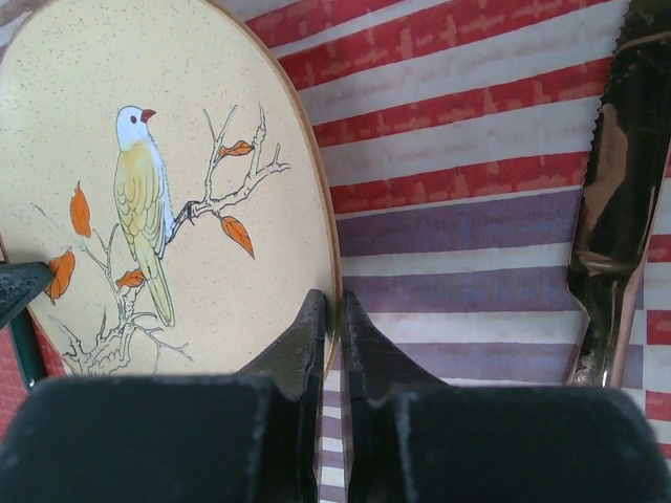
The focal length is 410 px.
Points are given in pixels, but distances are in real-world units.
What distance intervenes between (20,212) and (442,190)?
22.0 centimetres

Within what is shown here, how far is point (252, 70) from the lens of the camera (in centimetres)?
14.4

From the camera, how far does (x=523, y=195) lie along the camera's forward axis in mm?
131

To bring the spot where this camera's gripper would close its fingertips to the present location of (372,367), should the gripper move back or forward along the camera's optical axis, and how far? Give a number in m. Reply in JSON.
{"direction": "back", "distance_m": 0.069}

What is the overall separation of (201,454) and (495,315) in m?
0.13

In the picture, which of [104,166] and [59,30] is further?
[104,166]

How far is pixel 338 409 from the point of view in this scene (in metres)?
0.08

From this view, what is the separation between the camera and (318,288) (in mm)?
152

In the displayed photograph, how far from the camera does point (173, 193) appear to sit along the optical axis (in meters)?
0.18

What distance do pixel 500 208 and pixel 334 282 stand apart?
0.06m

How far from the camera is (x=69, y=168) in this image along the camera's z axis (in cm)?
20.1

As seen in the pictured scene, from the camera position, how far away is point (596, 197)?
0.400 feet

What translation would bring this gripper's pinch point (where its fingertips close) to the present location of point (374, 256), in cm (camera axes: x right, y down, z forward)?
(1.6, -1.5, 0.8)

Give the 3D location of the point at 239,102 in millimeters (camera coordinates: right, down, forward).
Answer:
(-37, -55, 151)

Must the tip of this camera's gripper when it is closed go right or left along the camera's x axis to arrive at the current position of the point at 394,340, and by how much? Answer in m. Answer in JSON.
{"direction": "right", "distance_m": 0.024}

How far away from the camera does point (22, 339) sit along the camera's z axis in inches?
10.82

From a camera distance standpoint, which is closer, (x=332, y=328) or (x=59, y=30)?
(x=332, y=328)

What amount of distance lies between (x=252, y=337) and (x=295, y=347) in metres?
0.10

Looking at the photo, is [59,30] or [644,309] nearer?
[644,309]

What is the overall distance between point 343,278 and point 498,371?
68 mm

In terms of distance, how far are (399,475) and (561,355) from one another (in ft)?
0.42

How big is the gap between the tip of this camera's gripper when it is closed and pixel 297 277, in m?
0.02

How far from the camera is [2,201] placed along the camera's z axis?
216mm

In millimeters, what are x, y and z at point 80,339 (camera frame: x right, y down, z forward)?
(-148, 50, 232)

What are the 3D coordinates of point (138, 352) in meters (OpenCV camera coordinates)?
(-0.107, 0.054, 0.218)

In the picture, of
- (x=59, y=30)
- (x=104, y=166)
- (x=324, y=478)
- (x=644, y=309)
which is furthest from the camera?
(x=104, y=166)

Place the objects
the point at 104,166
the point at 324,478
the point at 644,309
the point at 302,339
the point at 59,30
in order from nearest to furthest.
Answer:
1. the point at 324,478
2. the point at 302,339
3. the point at 644,309
4. the point at 59,30
5. the point at 104,166
